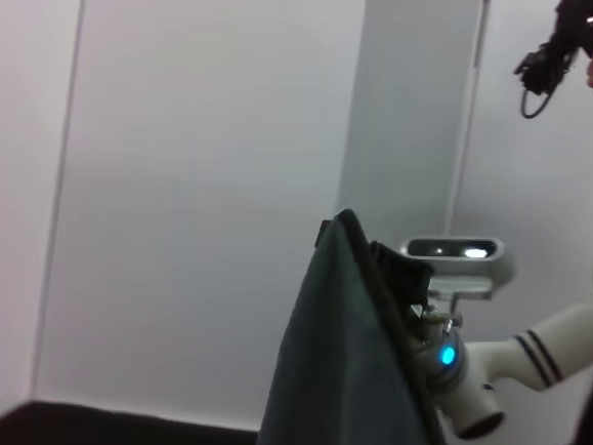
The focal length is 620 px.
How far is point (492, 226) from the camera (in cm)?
97.9
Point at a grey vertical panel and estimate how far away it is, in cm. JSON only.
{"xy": [410, 123], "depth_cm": 92.4}
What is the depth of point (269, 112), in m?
0.86
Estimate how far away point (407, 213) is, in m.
0.94
